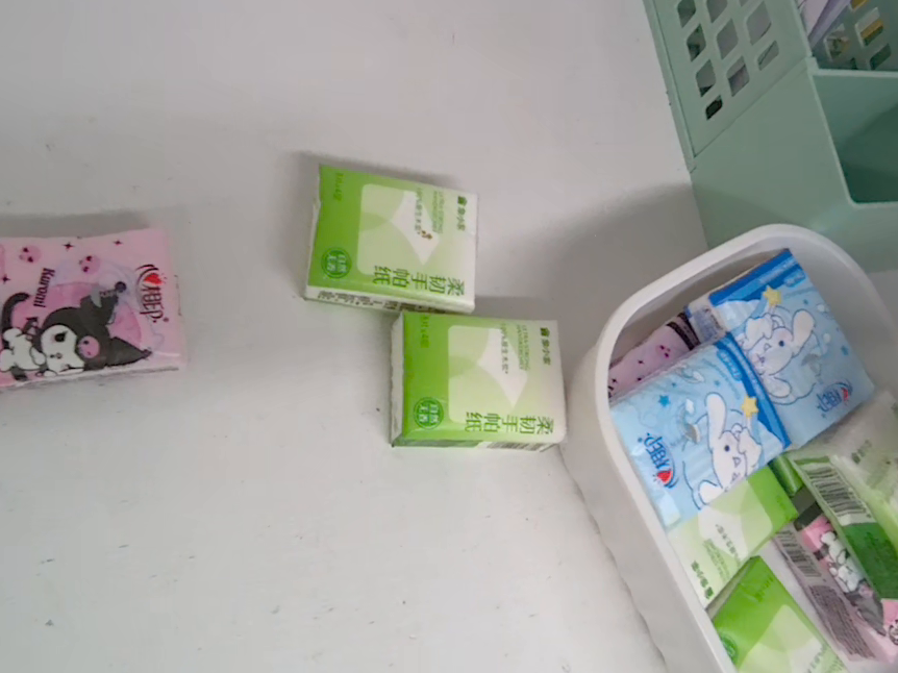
If the green pack at [392, 229] were picked up and set down at the pink pack at [72, 303], which way would it have moved across the image: left or right?
Left.
With an aperture of 2 inches, is the gripper wide enough for the green pack at [392, 229]?
No.
